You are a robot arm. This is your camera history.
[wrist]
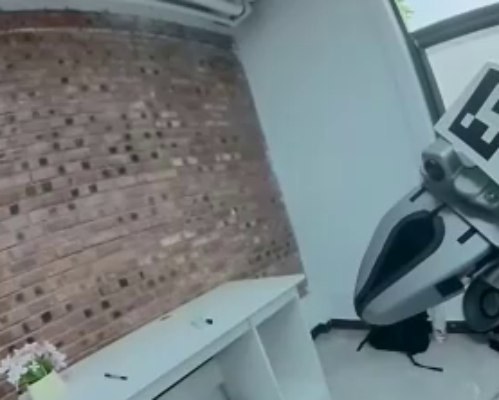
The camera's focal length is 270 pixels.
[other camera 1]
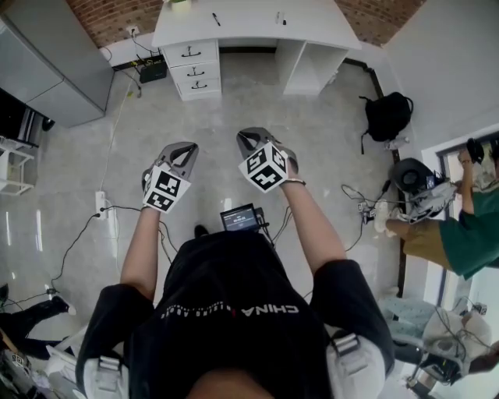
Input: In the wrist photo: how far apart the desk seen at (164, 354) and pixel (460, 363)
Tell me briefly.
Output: Around 58.0 inches.
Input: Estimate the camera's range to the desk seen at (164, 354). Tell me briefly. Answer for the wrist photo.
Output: The desk seen at (164, 354) sits about 31.7 inches away.
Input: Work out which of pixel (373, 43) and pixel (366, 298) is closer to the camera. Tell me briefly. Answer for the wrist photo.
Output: Pretty sure it's pixel (366, 298).
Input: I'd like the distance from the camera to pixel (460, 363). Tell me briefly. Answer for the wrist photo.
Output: 39.3 inches, roughly.
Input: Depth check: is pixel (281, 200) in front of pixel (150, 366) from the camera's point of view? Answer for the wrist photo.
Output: No
